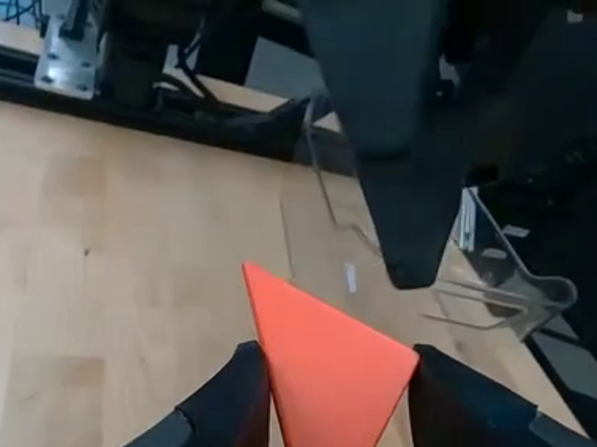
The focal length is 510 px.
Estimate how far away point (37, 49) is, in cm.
52.5
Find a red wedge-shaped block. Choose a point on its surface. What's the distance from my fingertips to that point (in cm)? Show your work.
Where the fingertips would meet: at (336, 378), depth ≈ 11.0 cm
Red wedge-shaped block: at (341, 368), depth ≈ 9.7 cm
Ahead = object depth − fingertip depth = 9.7 − 11.0 = -1.3 cm
Right of the fingertips ≈ 0.0 cm
Down from the fingertips ≈ -0.4 cm
Distance = √(ahead² + right² + down²) = √((-1.3)² + 0.0² + (-0.4)²) = 1.4 cm
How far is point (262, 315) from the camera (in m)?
0.103
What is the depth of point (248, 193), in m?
0.492
